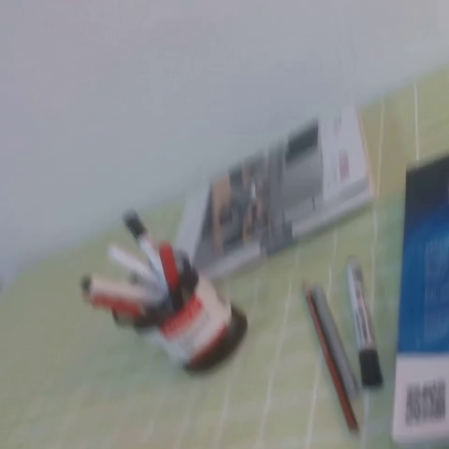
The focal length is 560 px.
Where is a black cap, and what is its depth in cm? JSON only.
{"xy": [370, 373], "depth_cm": 41.4}
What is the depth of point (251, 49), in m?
0.718
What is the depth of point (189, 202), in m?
0.821
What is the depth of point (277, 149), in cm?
75.8
